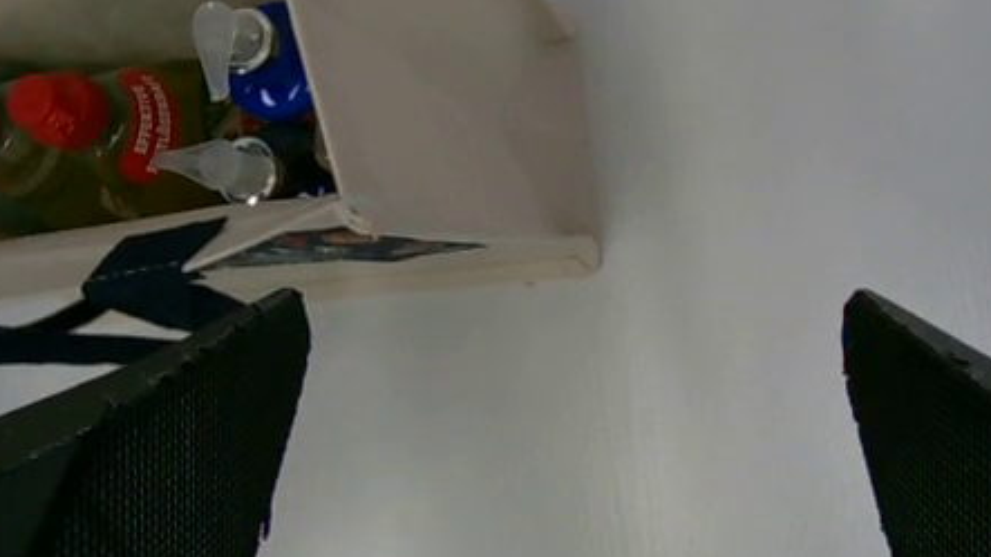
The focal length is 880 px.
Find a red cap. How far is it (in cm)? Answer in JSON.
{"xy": [63, 108], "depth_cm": 33.1}
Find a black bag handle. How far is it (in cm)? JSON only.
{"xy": [142, 280], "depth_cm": 26.0}
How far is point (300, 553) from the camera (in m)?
0.498
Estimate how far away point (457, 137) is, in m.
0.354
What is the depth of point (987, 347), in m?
0.438
